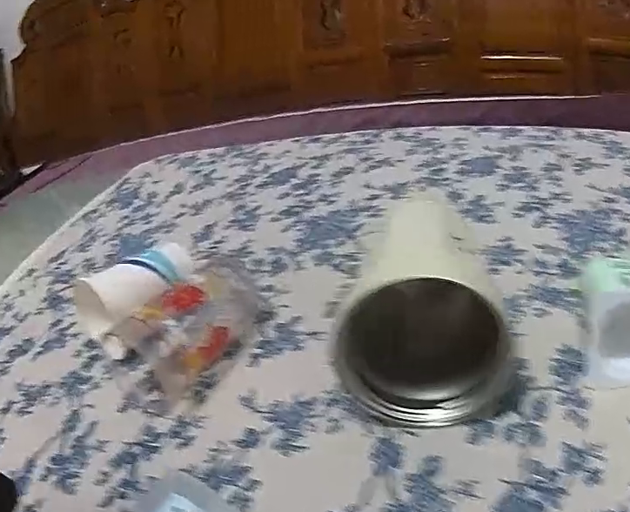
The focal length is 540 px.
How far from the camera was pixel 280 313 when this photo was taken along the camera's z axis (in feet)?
1.310

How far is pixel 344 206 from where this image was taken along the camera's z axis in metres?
0.536

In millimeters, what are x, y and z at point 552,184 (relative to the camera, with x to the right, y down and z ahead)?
(233, -81, 503)

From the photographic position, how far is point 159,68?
5.150ft

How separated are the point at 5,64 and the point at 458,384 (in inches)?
89.94

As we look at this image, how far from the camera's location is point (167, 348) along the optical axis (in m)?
0.312

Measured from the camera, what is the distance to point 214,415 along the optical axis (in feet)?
1.051

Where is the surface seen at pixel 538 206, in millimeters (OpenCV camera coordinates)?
(201, -52, 464)

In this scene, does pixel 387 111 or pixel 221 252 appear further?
pixel 387 111

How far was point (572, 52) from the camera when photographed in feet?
3.711

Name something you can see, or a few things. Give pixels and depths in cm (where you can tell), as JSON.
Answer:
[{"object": "clear printed glass", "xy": [196, 331]}, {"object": "pale green steel-lined tumbler", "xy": [422, 322], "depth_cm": 28.5}, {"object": "white paper cup", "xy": [122, 300], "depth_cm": 37.7}]

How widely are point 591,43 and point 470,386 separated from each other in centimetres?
117.2

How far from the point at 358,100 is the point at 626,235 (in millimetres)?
1061

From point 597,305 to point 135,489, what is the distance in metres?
0.282

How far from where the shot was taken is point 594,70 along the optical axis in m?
1.119

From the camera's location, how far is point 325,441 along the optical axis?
0.282 meters

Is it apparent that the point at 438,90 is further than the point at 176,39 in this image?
No

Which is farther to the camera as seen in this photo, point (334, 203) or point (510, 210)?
point (334, 203)
